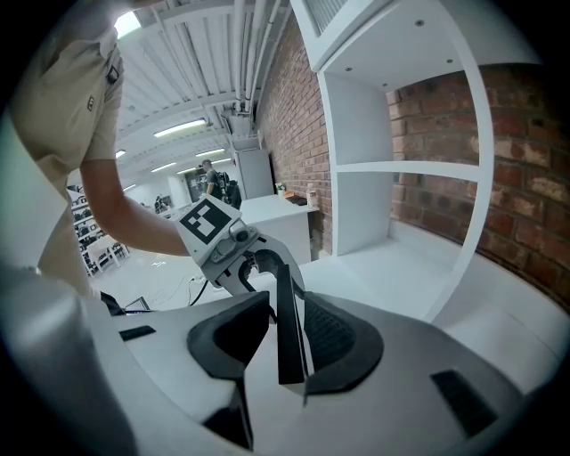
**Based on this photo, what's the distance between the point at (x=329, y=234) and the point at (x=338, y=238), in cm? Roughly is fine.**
Around 68 centimetres

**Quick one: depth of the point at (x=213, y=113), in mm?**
Around 2528 millimetres

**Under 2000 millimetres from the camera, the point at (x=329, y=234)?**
Yes

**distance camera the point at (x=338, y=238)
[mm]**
Around 353 millimetres

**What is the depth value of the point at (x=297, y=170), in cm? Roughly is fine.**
Around 128 centimetres

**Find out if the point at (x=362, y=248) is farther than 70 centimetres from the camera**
No

